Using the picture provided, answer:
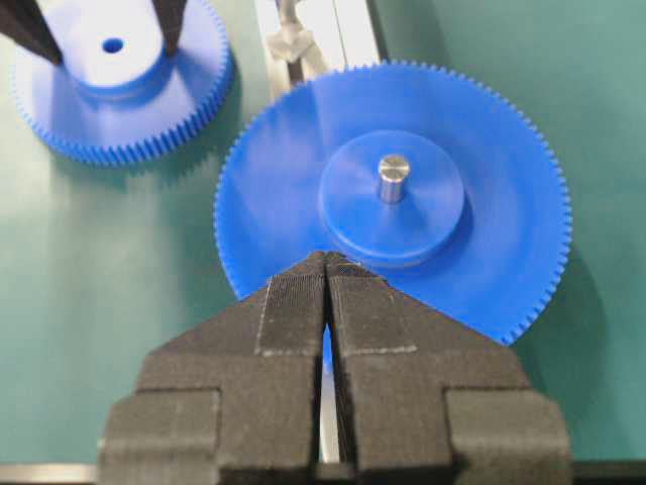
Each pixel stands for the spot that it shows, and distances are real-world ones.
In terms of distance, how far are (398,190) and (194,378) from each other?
0.182m

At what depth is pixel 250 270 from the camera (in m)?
0.272

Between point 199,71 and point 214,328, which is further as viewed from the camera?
point 199,71

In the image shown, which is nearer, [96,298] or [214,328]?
[214,328]

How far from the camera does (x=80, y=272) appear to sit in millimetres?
320

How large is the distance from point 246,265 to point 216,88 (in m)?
0.116

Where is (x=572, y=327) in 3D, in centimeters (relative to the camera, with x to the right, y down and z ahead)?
(11.4, 3.4, 29.5)

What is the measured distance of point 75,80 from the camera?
339mm

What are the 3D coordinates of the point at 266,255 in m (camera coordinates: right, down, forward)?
(-0.022, 0.001, 0.275)

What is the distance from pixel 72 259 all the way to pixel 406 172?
0.174 meters

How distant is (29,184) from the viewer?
13.46 inches

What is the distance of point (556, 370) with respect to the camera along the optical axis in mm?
288

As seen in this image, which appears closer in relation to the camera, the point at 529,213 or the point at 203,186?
the point at 529,213

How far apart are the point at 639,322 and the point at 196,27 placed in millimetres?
267

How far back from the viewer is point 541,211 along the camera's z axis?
0.270 meters

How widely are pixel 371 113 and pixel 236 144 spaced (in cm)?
6.2

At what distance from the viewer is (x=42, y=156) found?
0.348 meters

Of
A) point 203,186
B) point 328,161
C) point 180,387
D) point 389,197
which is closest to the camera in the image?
point 180,387

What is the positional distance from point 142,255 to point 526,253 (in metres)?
0.180

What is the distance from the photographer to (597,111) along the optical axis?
0.338 m

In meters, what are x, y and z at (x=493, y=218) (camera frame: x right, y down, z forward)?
(0.073, -0.014, 0.276)

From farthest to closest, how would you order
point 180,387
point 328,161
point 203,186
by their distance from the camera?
point 203,186, point 328,161, point 180,387

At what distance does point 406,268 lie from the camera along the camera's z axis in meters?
0.271
